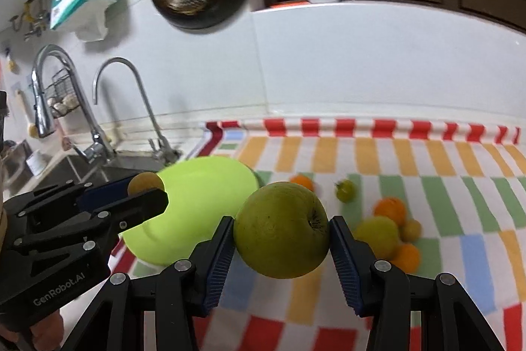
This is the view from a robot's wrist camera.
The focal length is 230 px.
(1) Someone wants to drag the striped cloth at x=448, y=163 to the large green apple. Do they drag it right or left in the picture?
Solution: left
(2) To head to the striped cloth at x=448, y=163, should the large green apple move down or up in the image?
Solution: up
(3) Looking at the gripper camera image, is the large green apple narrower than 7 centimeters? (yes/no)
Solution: Yes
